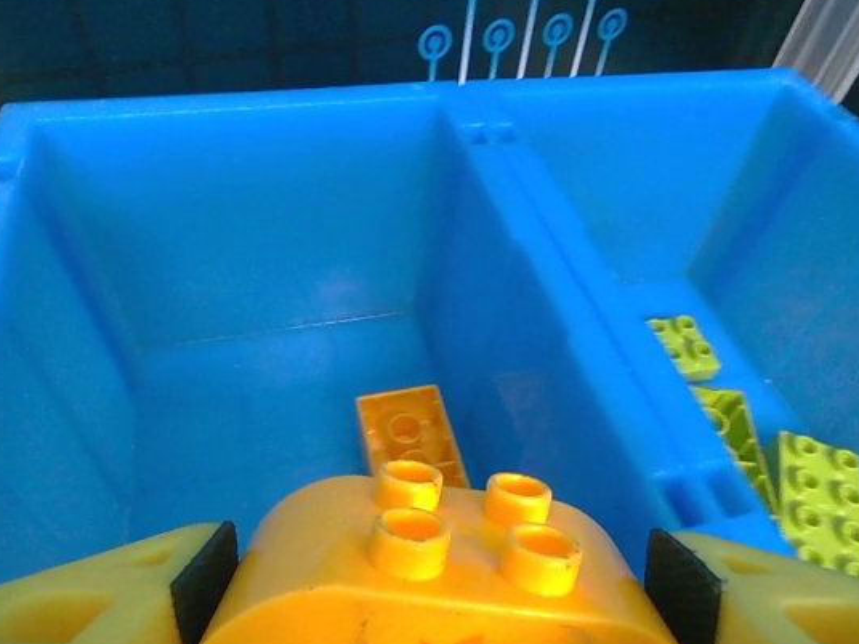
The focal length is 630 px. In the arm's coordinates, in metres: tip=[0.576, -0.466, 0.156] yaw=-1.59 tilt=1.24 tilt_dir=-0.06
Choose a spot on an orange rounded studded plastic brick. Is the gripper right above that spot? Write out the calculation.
Orange rounded studded plastic brick: pixel (443, 614)
Where the gripper would land: (447, 563)
Offset right in the picture: about -0.004 m
Offset up in the picture: about -0.015 m
Picture right, in the arm's axes = (cos(yaw), sin(yaw)) = (cos(-1.59), sin(-1.59)) = (-0.019, -1.000)
Picture up, in the arm's axes = (-sin(yaw), cos(yaw)) = (1.000, -0.019)
Move = offset right * picture right + offset up * picture up = -0.004 * (-0.019, -1.000) + (-0.015) * (1.000, -0.019) = (-0.015, 0.004) m
Target = tip + move = (0.576, -0.466) + (-0.015, 0.004) = (0.561, -0.462) m
Distance to move = sqrt((-0.015)^2 + 0.004^2) = 0.016 m
Lined up (within 0.02 m)? 0.016 < 0.02, so yes
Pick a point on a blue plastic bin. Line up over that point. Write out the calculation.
Blue plastic bin: pixel (455, 98)
Where the gripper would land: (447, 563)
Offset right in the picture: about 0.003 m
Offset up in the picture: about 0.179 m
Picture right, in the arm's axes = (cos(yaw), sin(yaw)) = (cos(-1.59), sin(-1.59)) = (-0.019, -1.000)
Picture up, in the arm's axes = (-sin(yaw), cos(yaw)) = (1.000, -0.019)
Move = offset right * picture right + offset up * picture up = 0.003 * (-0.019, -1.000) + 0.179 * (1.000, -0.019) = (0.179, -0.006) m
Target = tip + move = (0.576, -0.466) + (0.179, -0.006) = (0.755, -0.472) m
Distance to move = sqrt(0.179^2 + (-0.006)^2) = 0.179 m
Lined up before moving (within 0.02 m)? 0.179 >= 0.02, so no
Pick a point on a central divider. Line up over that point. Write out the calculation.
Central divider: pixel (544, 293)
Where the gripper would land: (447, 563)
Offset right in the picture: about 0.027 m
Offset up in the picture: about 0.085 m
Picture right, in the arm's axes = (cos(yaw), sin(yaw)) = (cos(-1.59), sin(-1.59)) = (-0.019, -1.000)
Picture up, in the arm's axes = (-sin(yaw), cos(yaw)) = (1.000, -0.019)
Move = offset right * picture right + offset up * picture up = 0.027 * (-0.019, -1.000) + 0.085 * (1.000, -0.019) = (0.084, -0.029) m
Target = tip + move = (0.576, -0.466) + (0.084, -0.029) = (0.660, -0.495) m
Distance to move = sqrt(0.084^2 + (-0.029)^2) = 0.089 m
Lined up before moving (within 0.02 m)? 0.089 >= 0.02, so no
